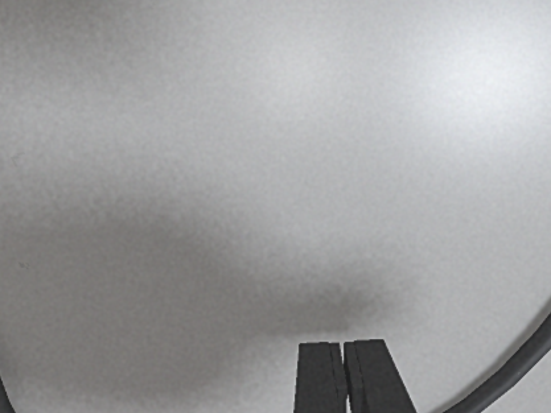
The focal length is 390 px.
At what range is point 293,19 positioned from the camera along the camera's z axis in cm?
8.1

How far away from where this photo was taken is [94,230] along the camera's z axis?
3.92 inches

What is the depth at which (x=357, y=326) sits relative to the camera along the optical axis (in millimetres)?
110

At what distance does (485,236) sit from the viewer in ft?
0.325

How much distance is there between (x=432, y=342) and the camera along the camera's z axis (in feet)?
0.368

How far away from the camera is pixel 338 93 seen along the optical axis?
3.40 inches

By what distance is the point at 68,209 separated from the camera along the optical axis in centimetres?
9.8

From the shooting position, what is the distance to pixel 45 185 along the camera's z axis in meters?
0.095

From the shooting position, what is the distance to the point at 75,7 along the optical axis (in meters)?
0.081
